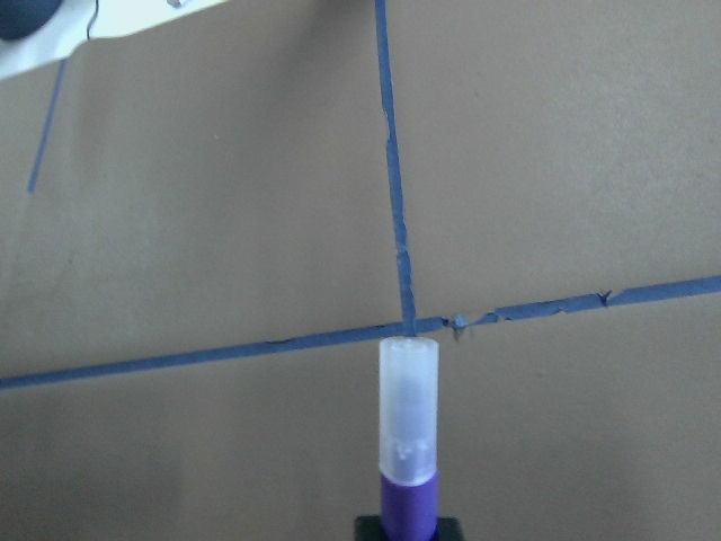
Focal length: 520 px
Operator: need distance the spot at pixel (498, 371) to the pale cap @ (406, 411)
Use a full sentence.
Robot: Going straight from the spot at pixel (498, 371) to the pale cap @ (406, 411) covers 22.1 centimetres.
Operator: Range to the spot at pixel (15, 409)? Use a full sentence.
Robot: The spot at pixel (15, 409) appears at a camera distance of 45.2 centimetres.
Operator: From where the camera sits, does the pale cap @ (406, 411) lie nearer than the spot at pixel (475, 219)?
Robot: yes
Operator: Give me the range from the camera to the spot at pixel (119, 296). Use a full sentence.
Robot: In this image, the depth of the spot at pixel (119, 296) is roughly 46.4 centimetres.
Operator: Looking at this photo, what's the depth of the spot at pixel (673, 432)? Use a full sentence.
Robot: From the viewpoint of this photo, the spot at pixel (673, 432) is 29.4 centimetres away.
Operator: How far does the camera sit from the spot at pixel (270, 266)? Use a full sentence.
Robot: The distance between the lens and the spot at pixel (270, 266) is 42.5 centimetres.
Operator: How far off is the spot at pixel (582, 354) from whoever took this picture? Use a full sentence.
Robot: The depth at the spot at pixel (582, 354) is 32.5 centimetres.
